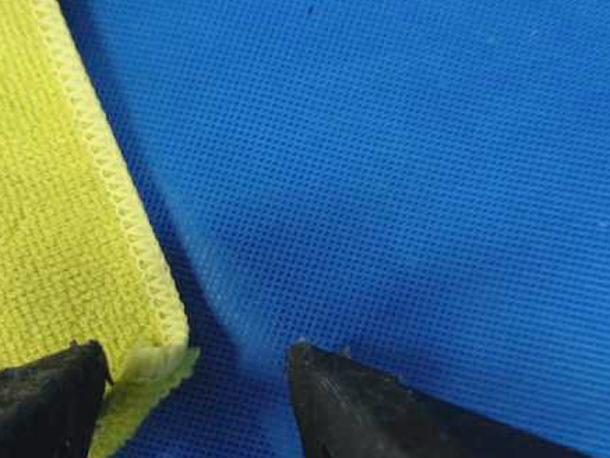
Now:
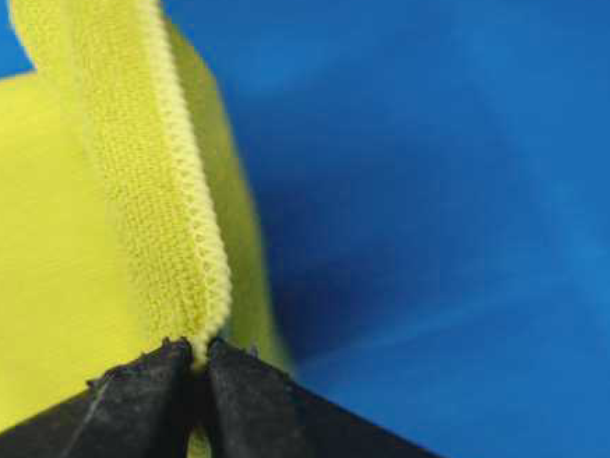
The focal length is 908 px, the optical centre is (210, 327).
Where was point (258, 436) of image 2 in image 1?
on the gripper
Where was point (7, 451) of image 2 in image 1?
on the gripper
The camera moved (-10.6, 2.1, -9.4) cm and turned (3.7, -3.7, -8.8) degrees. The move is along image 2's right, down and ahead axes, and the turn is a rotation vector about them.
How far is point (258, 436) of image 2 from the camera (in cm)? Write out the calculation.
In image 1: it moves with the camera, so can't triangulate
Depth by eye ≈ 9.6 cm
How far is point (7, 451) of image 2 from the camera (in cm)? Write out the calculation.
In image 1: it moves with the camera, so can't triangulate
Depth by eye ≈ 8.9 cm
